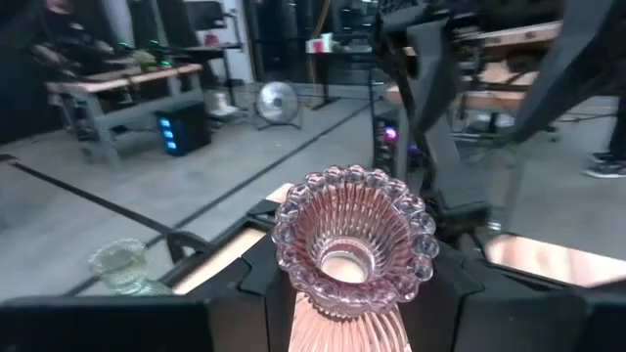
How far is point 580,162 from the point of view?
285.1 cm

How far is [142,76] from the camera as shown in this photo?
2.748m

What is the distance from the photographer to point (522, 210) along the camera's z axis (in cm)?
221.1

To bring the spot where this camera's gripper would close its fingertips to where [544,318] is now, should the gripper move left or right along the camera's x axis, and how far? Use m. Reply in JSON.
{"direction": "right", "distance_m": 0.020}

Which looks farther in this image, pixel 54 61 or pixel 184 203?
pixel 54 61

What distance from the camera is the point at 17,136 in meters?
3.516

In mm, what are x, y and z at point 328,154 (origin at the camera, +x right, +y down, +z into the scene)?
(136, -259, 3296)

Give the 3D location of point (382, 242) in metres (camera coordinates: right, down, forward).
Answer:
(0.019, 0.017, 0.086)

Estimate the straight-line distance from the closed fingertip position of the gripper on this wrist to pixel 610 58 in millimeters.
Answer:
171

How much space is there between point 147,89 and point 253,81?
155.9 centimetres

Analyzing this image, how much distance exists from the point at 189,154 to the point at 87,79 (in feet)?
3.811

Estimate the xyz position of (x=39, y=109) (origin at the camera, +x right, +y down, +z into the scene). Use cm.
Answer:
(-316.3, -80.4, 359.6)

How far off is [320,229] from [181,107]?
11.770 ft

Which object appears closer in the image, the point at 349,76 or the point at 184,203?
the point at 184,203

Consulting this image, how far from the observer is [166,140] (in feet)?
11.129

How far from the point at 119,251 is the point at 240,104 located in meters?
3.995

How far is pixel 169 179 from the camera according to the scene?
9.893ft

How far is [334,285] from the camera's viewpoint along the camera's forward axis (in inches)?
2.91

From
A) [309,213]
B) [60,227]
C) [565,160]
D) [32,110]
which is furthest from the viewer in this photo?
[32,110]

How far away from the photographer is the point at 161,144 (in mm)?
3866

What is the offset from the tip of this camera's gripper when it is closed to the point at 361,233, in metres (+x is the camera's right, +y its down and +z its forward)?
(0.003, -0.004, -0.020)

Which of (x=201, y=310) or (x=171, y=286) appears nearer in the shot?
(x=201, y=310)

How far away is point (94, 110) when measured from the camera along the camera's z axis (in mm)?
2835

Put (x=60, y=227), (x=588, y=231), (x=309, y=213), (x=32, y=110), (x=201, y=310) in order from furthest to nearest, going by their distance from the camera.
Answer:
1. (x=32, y=110)
2. (x=60, y=227)
3. (x=588, y=231)
4. (x=309, y=213)
5. (x=201, y=310)

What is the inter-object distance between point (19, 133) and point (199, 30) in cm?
232.3

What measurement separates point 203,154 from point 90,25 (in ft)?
5.969

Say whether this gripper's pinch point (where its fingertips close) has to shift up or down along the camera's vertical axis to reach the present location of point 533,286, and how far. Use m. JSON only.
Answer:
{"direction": "down", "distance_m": 0.143}
